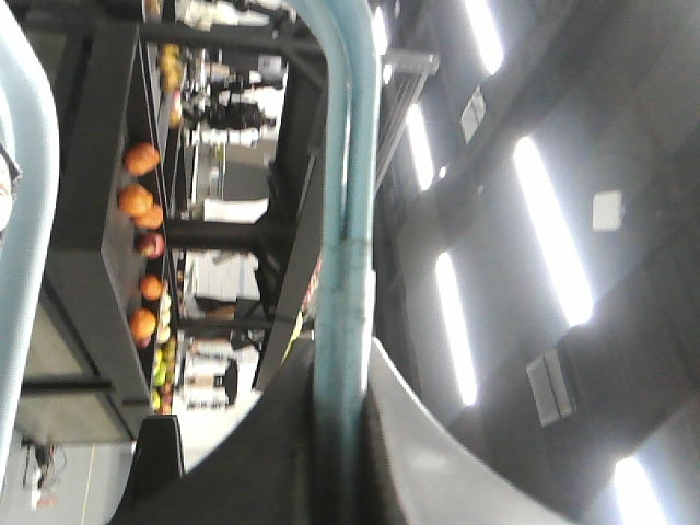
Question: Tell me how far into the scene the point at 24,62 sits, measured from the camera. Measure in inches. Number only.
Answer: 9.8

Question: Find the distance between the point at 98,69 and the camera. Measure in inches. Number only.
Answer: 54.6

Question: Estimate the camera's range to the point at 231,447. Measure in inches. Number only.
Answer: 3.0

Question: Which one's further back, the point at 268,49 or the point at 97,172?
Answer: point at 268,49

